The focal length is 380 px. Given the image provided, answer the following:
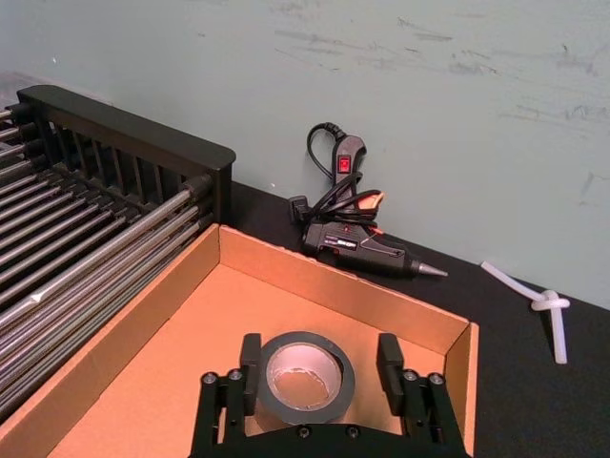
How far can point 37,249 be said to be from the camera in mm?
291

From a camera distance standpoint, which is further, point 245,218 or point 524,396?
point 245,218

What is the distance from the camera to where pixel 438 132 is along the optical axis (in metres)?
0.294

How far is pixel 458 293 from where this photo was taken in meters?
0.318

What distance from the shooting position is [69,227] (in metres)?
0.310

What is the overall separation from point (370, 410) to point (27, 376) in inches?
7.35

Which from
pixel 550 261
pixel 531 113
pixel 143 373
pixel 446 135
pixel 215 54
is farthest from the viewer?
pixel 215 54

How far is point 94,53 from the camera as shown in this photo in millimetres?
400

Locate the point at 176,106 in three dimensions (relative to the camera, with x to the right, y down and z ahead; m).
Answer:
(-0.137, -0.134, 0.391)

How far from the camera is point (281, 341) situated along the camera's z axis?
0.750 feet

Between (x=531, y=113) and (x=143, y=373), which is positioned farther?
(x=531, y=113)

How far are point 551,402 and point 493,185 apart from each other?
0.526ft

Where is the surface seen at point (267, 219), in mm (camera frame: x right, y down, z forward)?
(-39, -14, 368)

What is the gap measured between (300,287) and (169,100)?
251 mm

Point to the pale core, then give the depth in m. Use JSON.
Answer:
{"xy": [296, 373], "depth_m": 0.242}

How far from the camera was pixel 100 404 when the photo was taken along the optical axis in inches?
8.36

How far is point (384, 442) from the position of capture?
117 millimetres

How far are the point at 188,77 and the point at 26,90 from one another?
138 mm
